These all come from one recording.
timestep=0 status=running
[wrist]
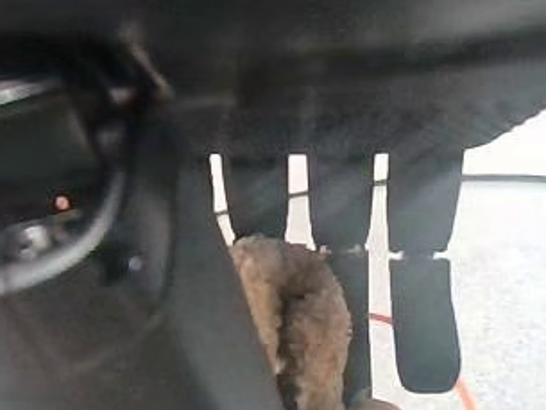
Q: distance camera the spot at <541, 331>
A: Around 6 in.
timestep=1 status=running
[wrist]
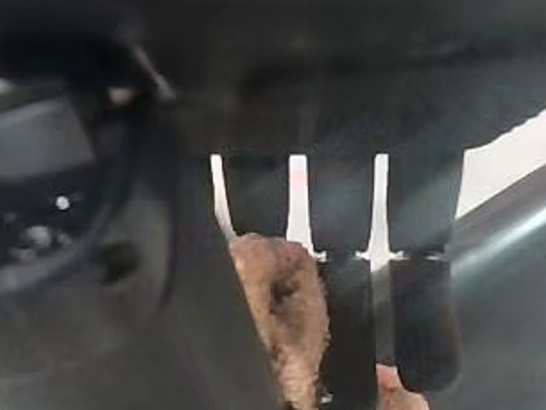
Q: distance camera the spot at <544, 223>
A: Close to 7 in.
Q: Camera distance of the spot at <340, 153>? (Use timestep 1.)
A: Close to 3 in.
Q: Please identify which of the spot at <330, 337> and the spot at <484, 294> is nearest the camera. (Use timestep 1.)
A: It's the spot at <330, 337>.
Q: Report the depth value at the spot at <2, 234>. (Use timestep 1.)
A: Looks like 2 in.
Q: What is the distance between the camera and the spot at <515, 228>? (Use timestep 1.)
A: Somewhere near 8 in.
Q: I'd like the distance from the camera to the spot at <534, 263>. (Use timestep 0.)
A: Depth: 7 in.
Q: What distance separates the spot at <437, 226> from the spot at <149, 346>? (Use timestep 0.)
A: It's about 3 in.
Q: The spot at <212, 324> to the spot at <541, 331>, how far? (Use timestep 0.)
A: Around 5 in.
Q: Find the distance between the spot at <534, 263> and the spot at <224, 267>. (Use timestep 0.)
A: About 6 in apart.
